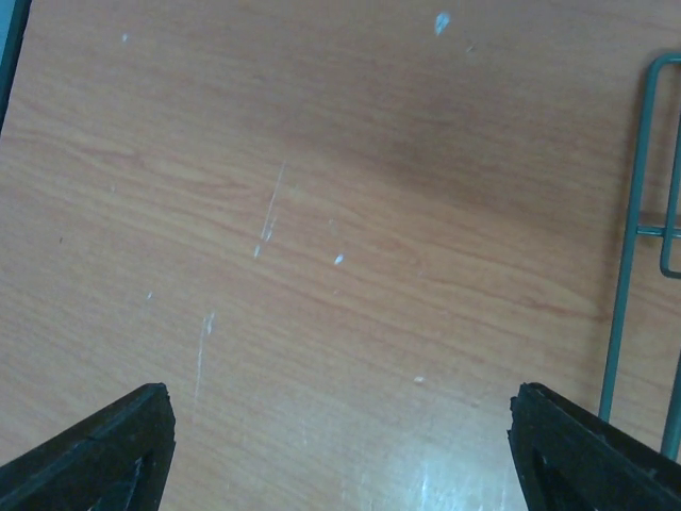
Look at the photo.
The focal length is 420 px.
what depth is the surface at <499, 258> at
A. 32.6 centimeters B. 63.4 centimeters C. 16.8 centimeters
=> C
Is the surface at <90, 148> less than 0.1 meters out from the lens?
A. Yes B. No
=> B
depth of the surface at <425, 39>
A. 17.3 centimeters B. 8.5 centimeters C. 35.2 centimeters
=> A
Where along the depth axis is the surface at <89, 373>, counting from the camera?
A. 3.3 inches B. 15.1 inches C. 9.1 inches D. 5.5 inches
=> C
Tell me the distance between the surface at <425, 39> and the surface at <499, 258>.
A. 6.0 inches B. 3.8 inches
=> B
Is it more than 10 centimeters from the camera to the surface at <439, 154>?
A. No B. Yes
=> B
